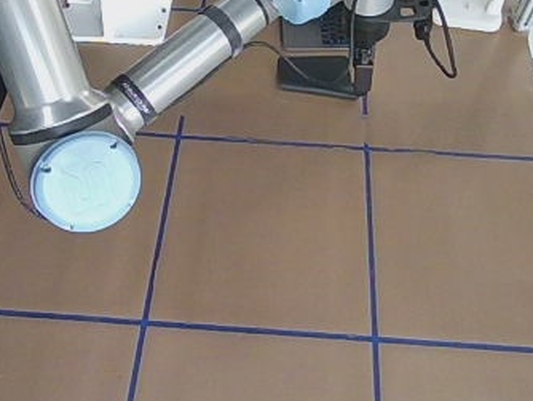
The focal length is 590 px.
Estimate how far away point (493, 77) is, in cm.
135.4
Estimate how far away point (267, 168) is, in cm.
120.8
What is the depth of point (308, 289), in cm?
105.8
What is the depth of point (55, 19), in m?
0.620
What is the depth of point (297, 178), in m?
1.194
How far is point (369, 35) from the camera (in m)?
0.909
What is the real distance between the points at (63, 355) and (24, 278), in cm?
16.7
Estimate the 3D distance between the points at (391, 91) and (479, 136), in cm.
21.3
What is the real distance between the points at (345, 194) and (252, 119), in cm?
26.5
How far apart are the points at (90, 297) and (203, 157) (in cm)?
35.9
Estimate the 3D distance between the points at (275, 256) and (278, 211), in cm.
9.6
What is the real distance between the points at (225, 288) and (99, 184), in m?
0.480
